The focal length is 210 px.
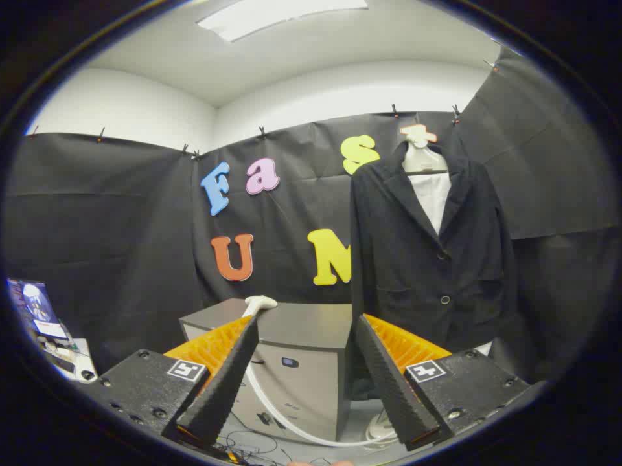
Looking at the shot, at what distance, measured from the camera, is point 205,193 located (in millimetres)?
1188

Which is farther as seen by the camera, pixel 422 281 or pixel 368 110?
pixel 368 110

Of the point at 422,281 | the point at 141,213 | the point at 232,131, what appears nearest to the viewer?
the point at 422,281

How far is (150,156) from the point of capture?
2.962 ft

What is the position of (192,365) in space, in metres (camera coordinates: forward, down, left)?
(0.064, 0.069, 0.054)

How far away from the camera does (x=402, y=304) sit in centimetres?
43.1

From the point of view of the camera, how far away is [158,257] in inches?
36.72

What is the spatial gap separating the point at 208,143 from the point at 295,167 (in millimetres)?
1070

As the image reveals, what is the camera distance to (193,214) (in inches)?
46.34

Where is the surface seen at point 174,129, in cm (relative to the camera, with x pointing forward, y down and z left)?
(119.4, -96.1, 109.7)

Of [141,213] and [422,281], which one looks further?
[141,213]

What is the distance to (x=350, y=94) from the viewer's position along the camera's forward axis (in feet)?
3.60

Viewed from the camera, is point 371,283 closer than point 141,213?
Yes

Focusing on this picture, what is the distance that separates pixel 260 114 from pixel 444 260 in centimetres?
165.8

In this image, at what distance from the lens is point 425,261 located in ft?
1.41

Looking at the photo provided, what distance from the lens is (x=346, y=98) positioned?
1.11 metres

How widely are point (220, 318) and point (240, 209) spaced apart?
2.350ft

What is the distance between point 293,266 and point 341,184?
1.691ft

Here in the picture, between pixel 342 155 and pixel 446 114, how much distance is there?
0.72 m

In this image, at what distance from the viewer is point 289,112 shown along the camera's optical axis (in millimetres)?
1266

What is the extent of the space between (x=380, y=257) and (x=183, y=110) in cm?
197.5

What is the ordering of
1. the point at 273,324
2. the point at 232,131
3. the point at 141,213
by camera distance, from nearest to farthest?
the point at 273,324 → the point at 141,213 → the point at 232,131

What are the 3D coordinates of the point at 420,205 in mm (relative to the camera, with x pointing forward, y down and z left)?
(450, -77, -264)
